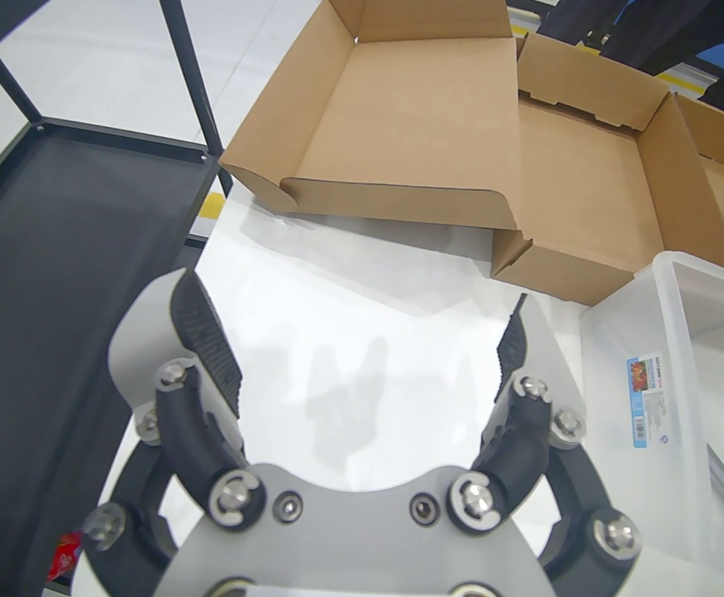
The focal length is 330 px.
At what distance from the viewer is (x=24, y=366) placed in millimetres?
371

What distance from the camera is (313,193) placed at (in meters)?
0.26

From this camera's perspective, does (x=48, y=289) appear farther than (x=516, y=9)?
No

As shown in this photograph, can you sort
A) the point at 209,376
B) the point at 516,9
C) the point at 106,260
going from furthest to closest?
the point at 516,9 → the point at 106,260 → the point at 209,376

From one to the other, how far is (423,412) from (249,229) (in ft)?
0.72

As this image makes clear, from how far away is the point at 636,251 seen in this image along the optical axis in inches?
13.93

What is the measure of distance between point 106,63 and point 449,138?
5.244 ft

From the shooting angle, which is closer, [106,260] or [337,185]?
[337,185]

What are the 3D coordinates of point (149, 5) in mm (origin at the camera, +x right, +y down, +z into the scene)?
(-985, -1367, 1312)

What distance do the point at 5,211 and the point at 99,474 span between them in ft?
1.40

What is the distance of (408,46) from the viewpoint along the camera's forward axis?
1.266 ft

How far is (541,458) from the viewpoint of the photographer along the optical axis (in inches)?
2.90

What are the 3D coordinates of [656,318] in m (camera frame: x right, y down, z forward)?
(0.199, 0.014, 0.224)

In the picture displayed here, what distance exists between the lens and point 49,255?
423 millimetres

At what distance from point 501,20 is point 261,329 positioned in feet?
1.41

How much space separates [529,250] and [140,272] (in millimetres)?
475

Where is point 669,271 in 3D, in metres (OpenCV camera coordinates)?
(0.212, -0.019, 0.226)

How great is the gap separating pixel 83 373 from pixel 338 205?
391mm

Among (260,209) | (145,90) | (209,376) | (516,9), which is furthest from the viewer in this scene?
(516,9)

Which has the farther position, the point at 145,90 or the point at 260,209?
the point at 145,90

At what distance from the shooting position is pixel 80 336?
0.39 metres

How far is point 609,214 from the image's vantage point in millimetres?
370

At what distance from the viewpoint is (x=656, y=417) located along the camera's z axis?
0.675 ft
